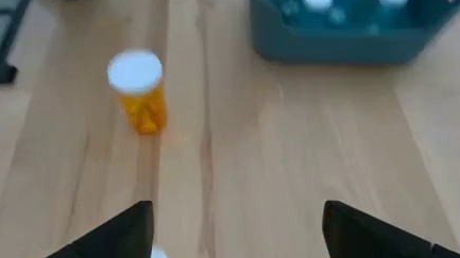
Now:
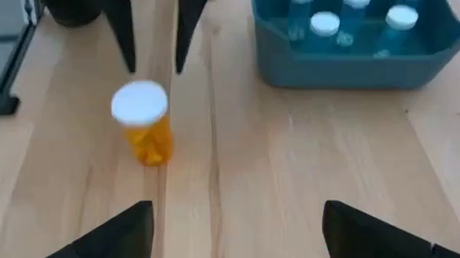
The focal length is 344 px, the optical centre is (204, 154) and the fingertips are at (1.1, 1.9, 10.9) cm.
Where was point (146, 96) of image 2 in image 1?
[141, 63]
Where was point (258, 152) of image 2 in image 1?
[250, 124]
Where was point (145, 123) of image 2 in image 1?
[140, 91]
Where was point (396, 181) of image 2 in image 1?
[381, 155]
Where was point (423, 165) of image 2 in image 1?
[407, 140]
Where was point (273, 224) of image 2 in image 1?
[262, 195]
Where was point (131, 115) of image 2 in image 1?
[126, 82]
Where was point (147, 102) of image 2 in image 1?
[142, 69]
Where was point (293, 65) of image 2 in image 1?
[287, 40]
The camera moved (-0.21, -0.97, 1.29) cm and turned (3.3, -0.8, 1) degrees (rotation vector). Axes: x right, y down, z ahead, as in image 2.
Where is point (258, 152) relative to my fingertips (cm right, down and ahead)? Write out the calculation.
In image 1: (250, 124)
Lens distortion: small
Corrected for the turn = (250, 124) rotated by (-3.3, 0.8, -1) degrees = (254, 143)
Shift in y = 143 - 152 = -9 px, too small to triangulate
Estimated depth ≈ 31.8 cm
Right of the camera = (x - centre x) × depth / focal length = (258 - 204) × 31.8 / 344 = 5.0 cm
Down from the camera = (y - centre y) × depth / focal length = (152 - 154) × 31.8 / 344 = -0.2 cm
From the fingertips = (right, down, depth) - fingertips = (5.0, -0.2, 31.8) - (1.1, 1.9, 10.9) = (3.9, -2.1, 20.9) cm
If I closed now, would that point be between the fingertips? no
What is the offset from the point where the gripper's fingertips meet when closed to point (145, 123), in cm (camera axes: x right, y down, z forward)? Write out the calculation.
In image 1: (140, 91)
Lens distortion: small
Corrected for the turn = (140, 91) rotated by (-3.3, 0.8, -1) degrees = (145, 112)
Shift in y = 112 - 123 = -11 px
Pixels from centre = 112 - 154 = -42 px
Depth = (focal length × move down - pixels from centre × move ahead) / shift = (344 × (-0.97) - (-42) × 1.29) / (-11) = (-333.68 - (-54.18)) / (-11) = -279.5 / (-11) = 25.4 cm
Right of the camera = (x - centre x) × depth / focal length = (145 - 204) × 25.4 / 344 = -4.4 cm
Down from the camera = (y - centre y) × depth / focal length = (123 - 154) × 25.4 / 344 = -2.3 cm
From the fingertips = (right, down, depth) - fingertips = (-4.4, -2.3, 25.4) - (1.1, 1.9, 10.9) = (-5.5, -4.2, 14.5) cm
If I closed now, would that point be between the fingertips? no
